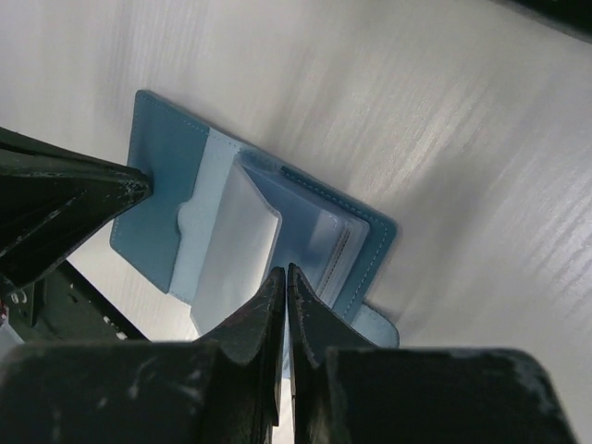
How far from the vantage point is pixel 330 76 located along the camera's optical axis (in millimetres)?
145

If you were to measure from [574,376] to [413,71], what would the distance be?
0.401 ft

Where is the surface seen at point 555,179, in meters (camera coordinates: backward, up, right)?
(-0.116, 0.015, 0.084)

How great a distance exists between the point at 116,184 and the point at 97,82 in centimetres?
8.0

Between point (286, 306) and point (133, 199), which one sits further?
point (133, 199)

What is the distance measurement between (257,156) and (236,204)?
0.025 meters

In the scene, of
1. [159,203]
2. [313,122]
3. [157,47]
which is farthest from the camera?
[159,203]

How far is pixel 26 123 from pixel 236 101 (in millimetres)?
199

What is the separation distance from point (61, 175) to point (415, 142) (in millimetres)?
150

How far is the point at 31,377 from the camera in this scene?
0.104ft

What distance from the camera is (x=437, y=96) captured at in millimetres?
128

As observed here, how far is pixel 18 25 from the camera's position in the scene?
242mm

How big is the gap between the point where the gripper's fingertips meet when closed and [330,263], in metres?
0.019

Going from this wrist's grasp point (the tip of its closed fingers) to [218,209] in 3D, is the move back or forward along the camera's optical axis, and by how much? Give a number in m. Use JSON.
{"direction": "forward", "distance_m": 0.030}

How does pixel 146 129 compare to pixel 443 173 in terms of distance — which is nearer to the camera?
pixel 443 173

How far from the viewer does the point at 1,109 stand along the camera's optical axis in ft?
0.915

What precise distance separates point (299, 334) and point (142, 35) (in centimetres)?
18.4

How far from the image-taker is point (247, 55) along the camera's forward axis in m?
0.161

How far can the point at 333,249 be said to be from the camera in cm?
14.8

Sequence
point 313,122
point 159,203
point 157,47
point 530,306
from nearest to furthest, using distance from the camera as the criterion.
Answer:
point 530,306
point 313,122
point 157,47
point 159,203

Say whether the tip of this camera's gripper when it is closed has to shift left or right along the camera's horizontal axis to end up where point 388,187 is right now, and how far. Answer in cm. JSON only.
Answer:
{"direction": "right", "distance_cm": 4.1}

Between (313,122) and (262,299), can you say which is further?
(313,122)

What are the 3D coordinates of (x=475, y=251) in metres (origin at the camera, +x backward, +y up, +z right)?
(-0.133, -0.010, 0.067)

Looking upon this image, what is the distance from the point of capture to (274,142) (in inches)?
6.51

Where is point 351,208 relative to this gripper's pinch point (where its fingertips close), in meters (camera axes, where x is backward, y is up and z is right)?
(-0.004, 0.027, 0.027)

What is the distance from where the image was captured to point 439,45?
0.124 m

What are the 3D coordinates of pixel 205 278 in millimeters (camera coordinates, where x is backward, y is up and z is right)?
(-183, -27, -45)
